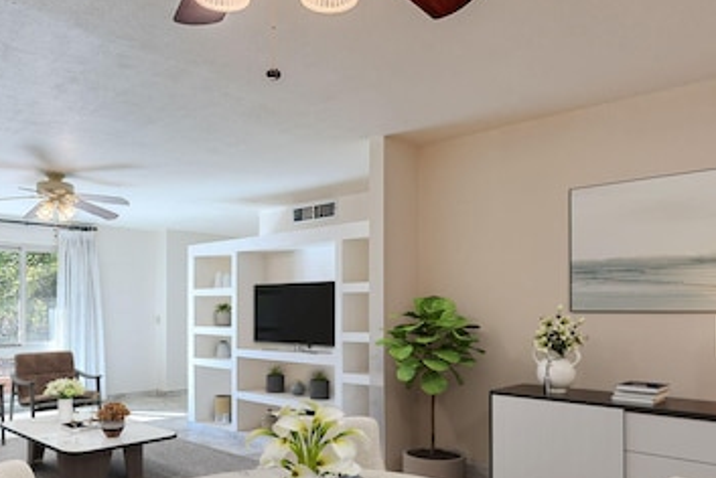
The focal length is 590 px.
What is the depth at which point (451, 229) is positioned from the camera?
4.41m

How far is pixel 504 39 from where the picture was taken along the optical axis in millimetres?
2844

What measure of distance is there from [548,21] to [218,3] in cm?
166

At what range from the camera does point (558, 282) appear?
390 centimetres

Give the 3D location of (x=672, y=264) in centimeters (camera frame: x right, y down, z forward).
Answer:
(173, 17, 351)

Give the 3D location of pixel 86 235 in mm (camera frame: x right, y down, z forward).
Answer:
(-3701, -33, 7668)

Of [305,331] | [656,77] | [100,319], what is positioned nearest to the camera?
[656,77]

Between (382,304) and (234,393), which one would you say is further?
(234,393)

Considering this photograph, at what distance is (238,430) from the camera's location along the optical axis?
5.62 meters

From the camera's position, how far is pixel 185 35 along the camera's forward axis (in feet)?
8.60

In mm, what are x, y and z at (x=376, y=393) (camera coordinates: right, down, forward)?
(117, 1122, 4149)

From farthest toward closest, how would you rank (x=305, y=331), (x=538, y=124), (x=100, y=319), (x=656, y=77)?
(x=100, y=319)
(x=305, y=331)
(x=538, y=124)
(x=656, y=77)

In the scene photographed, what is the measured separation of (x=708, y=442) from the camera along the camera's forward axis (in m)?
2.84

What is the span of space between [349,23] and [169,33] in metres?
0.78

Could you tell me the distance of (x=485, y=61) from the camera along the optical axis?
3090 millimetres

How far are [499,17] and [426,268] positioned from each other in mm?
2198

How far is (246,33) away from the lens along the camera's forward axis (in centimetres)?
264

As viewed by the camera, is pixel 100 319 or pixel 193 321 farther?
pixel 100 319

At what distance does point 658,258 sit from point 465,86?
1.47m

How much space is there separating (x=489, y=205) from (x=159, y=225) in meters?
5.53

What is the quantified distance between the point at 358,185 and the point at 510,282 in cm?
216

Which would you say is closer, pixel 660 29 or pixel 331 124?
pixel 660 29

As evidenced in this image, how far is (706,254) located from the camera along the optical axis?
3.40 m
